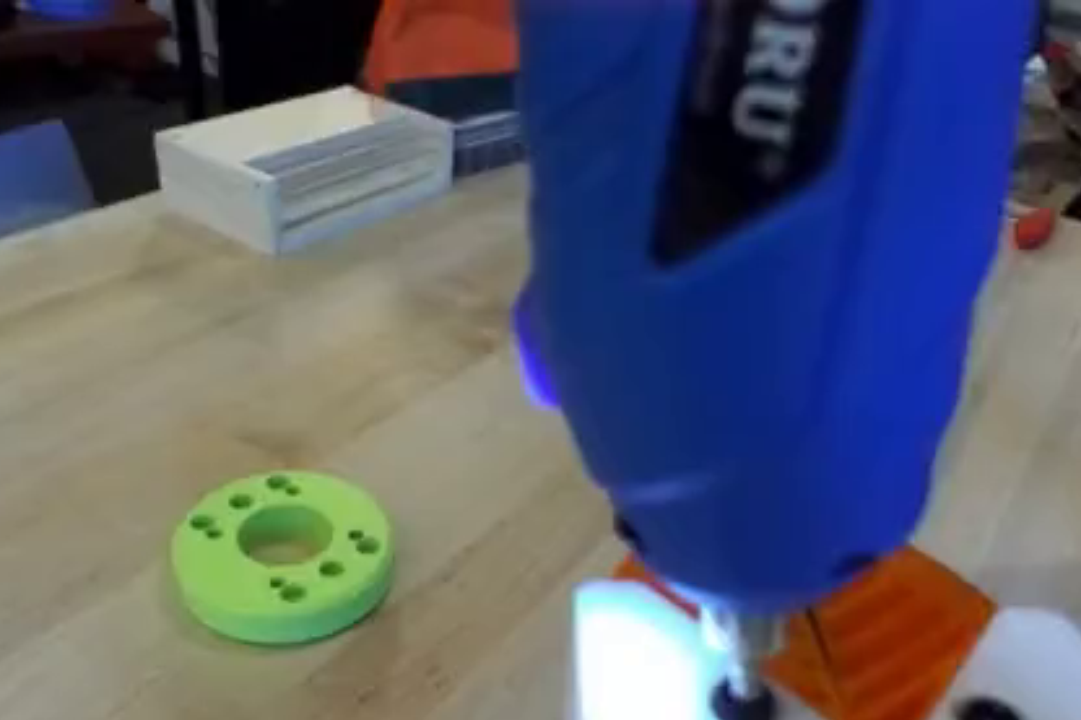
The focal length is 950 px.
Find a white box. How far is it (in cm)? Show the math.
Pixel: (307, 159)
Opposite edges: (168, 204), (453, 136)
Size in the image = sqrt((453 - 168)**2 + (204 - 136)**2) = 293 px
True size ~ 21.5 cm
Distance = focal length * true size / size in the image = 950 * 21.5 / 293 = 69.7 cm
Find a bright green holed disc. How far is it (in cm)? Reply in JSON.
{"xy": [284, 552], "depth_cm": 40.1}
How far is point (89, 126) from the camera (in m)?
1.755
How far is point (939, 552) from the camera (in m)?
0.452
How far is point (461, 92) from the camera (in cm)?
76.0
